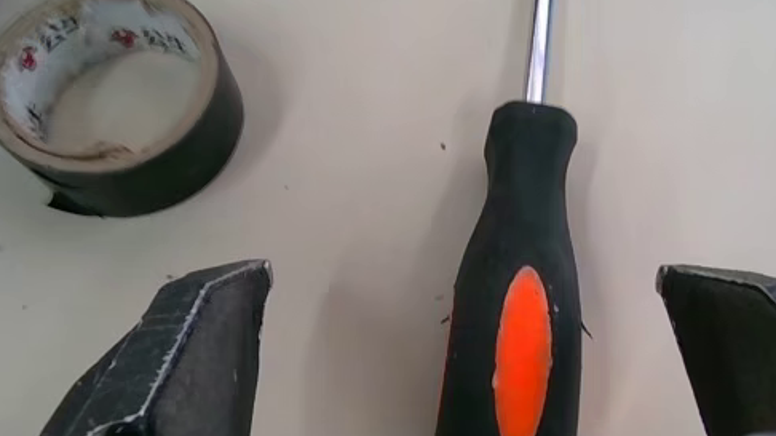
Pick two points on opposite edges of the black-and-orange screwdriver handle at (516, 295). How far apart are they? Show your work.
Physical span ≈ 2.2 cm
Edges: (456, 288), (578, 304)
Span in pixels = √((578 − 456)² + (304 − 288)²) = 123 px
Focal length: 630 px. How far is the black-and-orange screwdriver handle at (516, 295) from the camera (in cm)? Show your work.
Depth = focal length × physical span / span in pixels = 630 × 2.2 / 123 = 11.3 cm
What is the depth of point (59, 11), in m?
0.139
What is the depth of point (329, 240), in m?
0.137
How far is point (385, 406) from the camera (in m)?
0.124
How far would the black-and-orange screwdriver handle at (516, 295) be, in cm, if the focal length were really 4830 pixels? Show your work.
Depth = focal length × physical span / span in pixels = 4830 × 2.2 / 123 = 86.4 cm
